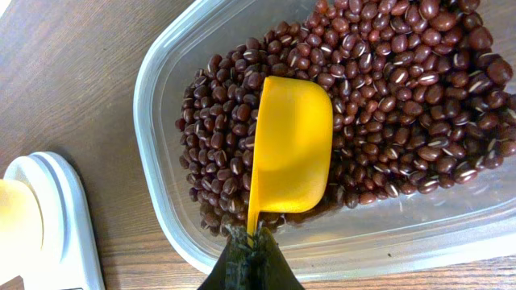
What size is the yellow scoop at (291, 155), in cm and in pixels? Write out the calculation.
True span ≈ 5.6 cm
Edge pixels: (286, 212), (298, 79)
Span in the image = √((298 - 286)² + (212 - 79)²) = 134 px
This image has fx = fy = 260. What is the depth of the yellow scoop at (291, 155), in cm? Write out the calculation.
Distance = focal length × true span / span in the image = 260 × 5.6 / 134 = 10.9 cm
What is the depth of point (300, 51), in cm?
11.8
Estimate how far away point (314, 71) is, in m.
0.12
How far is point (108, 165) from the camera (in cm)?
27.4
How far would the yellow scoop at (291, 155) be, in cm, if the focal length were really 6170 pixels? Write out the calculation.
Distance = focal length × true span / span in the image = 6170 × 5.6 / 134 = 257.9 cm
